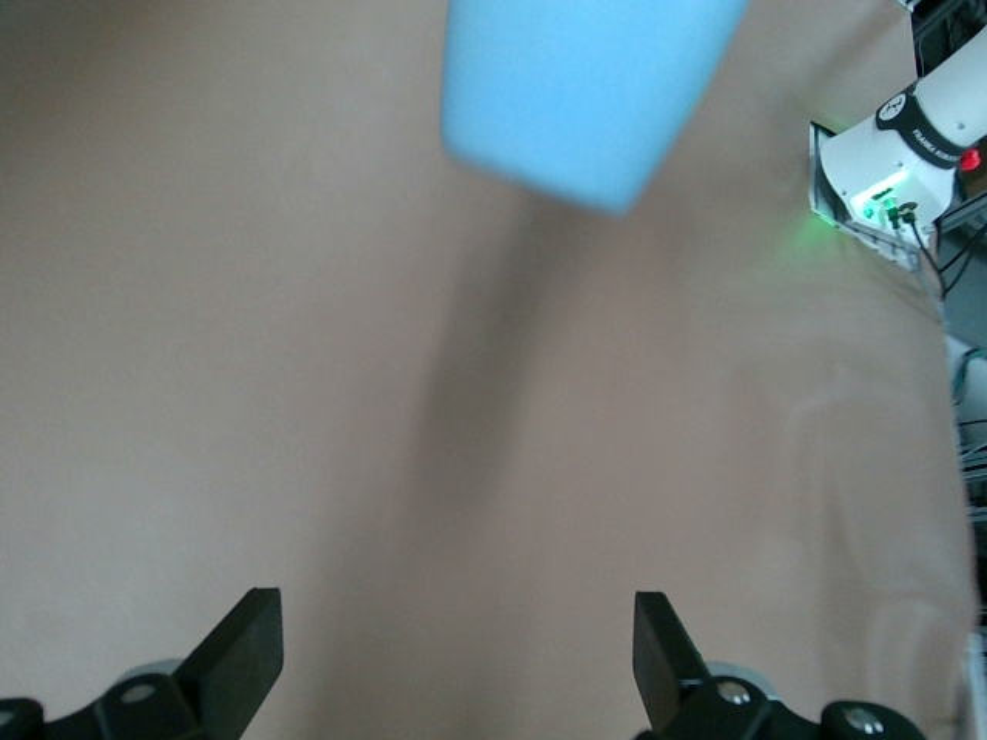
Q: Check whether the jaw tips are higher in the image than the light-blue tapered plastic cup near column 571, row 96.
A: No.
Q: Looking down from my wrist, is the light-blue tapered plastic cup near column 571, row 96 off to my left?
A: No.
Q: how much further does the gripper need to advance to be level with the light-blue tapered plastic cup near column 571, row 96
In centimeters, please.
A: 9.1 centimeters.
